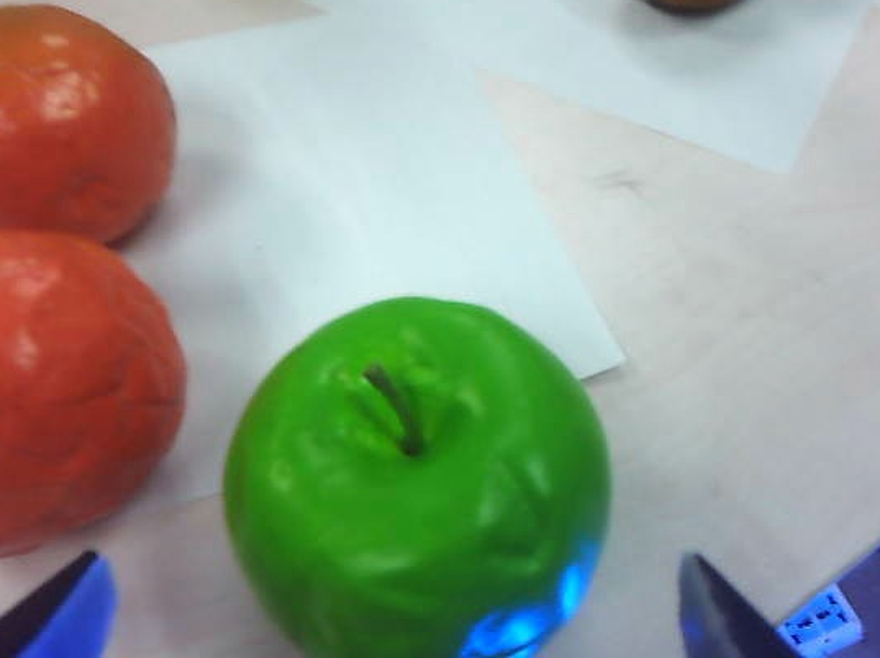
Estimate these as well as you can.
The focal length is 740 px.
If the gripper swept sideways toward the dimpled orange-red orange at (58, 372), which of its sides, left or right, would the gripper reach first, as seen from the camera?
Right.

Does moving the dimpled orange-red orange at (58, 372) rightward, as the camera sees it, eat into the gap between it and the green apple at (418, 470)?
Yes.

